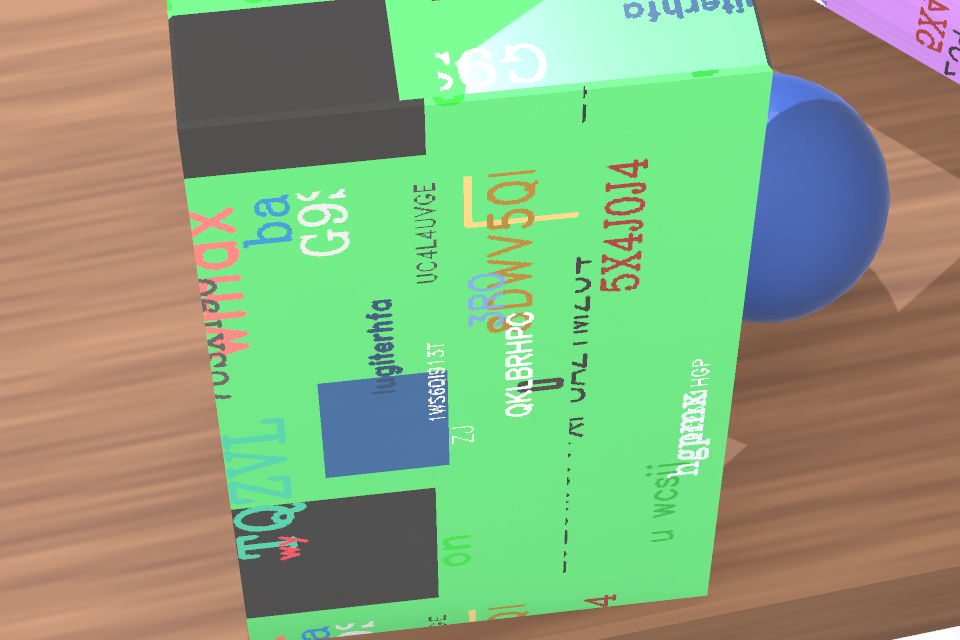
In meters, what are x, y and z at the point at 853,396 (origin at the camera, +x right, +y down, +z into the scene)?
(0.079, 0.016, 0.586)

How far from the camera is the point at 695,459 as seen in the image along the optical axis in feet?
1.69

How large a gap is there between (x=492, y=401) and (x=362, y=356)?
0.094 feet

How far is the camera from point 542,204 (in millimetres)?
447

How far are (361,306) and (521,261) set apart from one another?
28mm

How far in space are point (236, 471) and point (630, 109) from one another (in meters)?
0.11

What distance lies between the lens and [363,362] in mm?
476

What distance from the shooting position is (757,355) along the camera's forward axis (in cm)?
59.3

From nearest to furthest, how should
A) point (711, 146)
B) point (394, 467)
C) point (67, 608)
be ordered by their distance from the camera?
point (711, 146), point (394, 467), point (67, 608)

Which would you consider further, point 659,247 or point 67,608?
point 67,608

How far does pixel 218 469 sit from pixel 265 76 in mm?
166

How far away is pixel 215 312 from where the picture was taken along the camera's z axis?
1.507ft

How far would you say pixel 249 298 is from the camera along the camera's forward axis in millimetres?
457

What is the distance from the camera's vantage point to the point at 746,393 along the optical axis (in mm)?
587

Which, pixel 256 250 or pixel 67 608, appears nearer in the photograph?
pixel 256 250

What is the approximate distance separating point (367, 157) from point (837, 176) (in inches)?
6.20

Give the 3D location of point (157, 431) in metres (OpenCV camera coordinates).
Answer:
(-0.068, 0.023, 0.581)

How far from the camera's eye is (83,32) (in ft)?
2.12

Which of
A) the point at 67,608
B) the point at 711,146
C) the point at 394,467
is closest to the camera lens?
the point at 711,146

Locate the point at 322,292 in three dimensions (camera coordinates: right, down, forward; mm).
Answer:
(-26, -5, 459)

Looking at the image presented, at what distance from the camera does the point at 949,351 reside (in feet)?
1.95

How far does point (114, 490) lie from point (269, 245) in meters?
0.14
